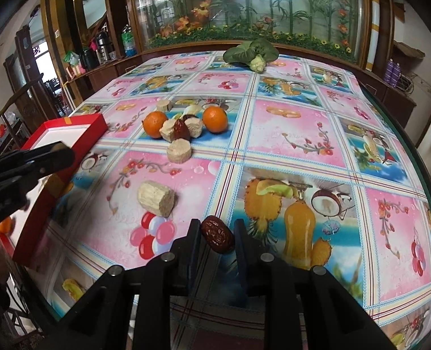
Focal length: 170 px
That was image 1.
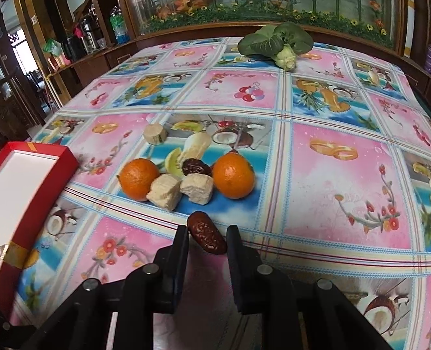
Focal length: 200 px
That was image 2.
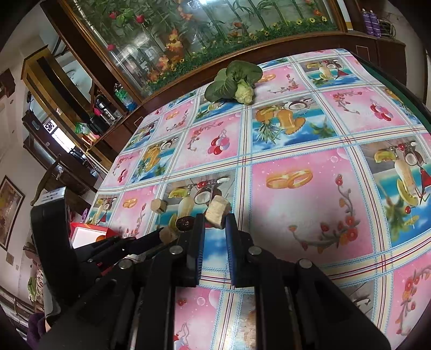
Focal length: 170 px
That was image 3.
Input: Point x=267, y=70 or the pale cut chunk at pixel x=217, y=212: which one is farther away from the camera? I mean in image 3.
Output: Point x=267, y=70 is the farther one.
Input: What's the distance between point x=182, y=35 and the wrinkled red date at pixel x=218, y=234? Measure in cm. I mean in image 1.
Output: About 145.3 cm, straight-line.
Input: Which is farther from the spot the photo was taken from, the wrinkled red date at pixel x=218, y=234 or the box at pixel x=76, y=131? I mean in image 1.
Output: The box is farther.
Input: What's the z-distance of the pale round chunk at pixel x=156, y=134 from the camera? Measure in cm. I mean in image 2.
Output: 19.5 cm or so.
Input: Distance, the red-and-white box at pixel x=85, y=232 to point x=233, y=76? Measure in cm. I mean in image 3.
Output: ~49.9 cm
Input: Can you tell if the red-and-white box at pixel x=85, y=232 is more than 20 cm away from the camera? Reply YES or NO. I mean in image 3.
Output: YES
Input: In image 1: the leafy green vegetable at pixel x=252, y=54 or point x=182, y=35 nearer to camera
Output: The nearer one is the leafy green vegetable at pixel x=252, y=54.
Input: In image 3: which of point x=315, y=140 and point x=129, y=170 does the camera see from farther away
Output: That would be point x=129, y=170.
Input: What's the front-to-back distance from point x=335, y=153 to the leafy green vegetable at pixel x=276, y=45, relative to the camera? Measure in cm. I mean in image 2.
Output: Just about 11.3 cm.
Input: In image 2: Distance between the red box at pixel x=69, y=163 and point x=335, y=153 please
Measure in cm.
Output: Best guess: 28.2 cm.
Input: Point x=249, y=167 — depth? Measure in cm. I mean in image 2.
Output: Looks like 13.4 cm.
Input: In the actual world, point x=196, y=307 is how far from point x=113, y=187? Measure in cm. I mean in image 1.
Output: Around 14.2 cm, point to point.
